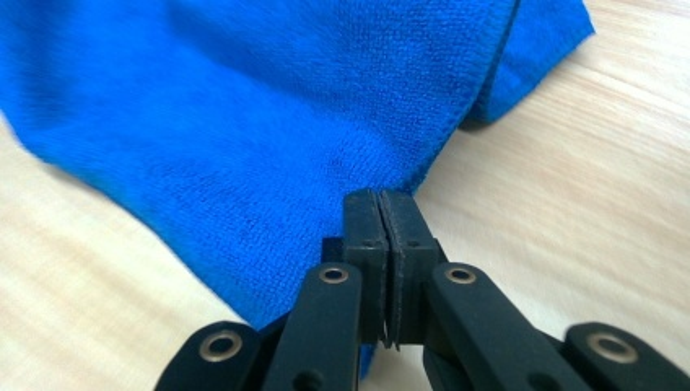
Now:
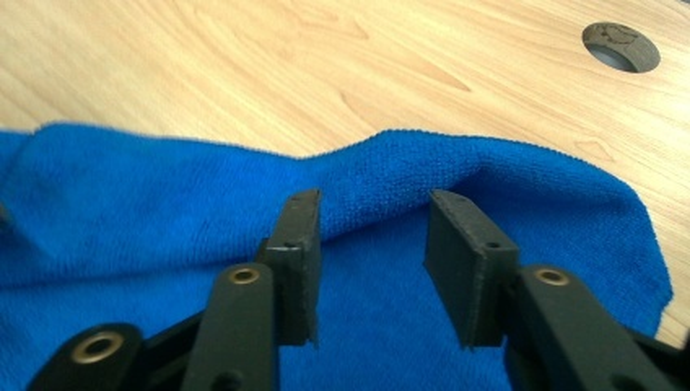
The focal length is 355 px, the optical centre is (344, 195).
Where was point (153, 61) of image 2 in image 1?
out of view
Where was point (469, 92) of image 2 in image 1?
out of view
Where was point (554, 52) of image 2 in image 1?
out of view
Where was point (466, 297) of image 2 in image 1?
on the gripper
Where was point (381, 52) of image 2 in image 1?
out of view
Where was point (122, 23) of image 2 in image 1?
out of view
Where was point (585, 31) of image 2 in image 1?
out of view
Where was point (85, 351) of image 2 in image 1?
on the gripper
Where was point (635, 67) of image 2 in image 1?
out of view
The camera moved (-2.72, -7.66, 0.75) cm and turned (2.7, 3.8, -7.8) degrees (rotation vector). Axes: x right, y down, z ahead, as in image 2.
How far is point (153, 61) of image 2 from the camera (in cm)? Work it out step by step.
Match in image 1: out of view, so can't triangulate
Depth by eye ≈ 20.3 cm
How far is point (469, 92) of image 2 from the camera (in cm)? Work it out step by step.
Match in image 1: out of view, so can't triangulate
Depth by eye ≈ 20.5 cm
